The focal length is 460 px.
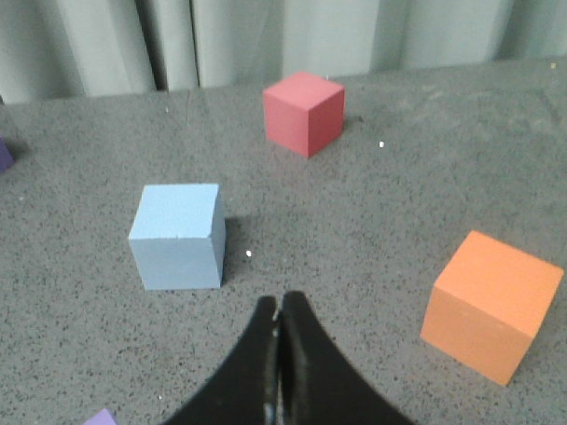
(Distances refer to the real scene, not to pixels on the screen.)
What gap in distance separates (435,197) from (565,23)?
375 millimetres

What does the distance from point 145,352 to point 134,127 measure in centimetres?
30.0

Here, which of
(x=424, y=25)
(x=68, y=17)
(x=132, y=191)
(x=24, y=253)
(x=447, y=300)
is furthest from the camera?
(x=424, y=25)

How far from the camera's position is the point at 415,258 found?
14.95 inches

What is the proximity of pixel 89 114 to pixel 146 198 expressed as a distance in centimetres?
26.9

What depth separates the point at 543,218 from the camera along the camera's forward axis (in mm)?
409

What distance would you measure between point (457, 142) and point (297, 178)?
18.1cm

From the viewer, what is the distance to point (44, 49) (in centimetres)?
58.4

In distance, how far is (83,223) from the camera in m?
0.424

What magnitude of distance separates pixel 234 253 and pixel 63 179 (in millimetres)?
212

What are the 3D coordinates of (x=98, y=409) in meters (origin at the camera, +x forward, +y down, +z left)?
(0.300, 0.127, 0.119)

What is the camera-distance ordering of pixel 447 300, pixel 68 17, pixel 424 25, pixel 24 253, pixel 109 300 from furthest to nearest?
pixel 424 25, pixel 68 17, pixel 24 253, pixel 109 300, pixel 447 300

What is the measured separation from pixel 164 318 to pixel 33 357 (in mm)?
92

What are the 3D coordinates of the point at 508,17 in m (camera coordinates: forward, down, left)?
(0.601, -0.255, -0.294)

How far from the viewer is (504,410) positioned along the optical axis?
290 millimetres

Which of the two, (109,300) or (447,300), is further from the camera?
(109,300)

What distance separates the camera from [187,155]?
495 mm

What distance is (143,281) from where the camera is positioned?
0.359 meters

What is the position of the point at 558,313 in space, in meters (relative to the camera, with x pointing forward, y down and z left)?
(0.338, 0.073, -0.199)

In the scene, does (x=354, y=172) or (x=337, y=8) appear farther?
(x=337, y=8)

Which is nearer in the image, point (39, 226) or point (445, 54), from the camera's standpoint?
point (39, 226)

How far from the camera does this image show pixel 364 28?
582mm

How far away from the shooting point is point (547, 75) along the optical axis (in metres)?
0.591
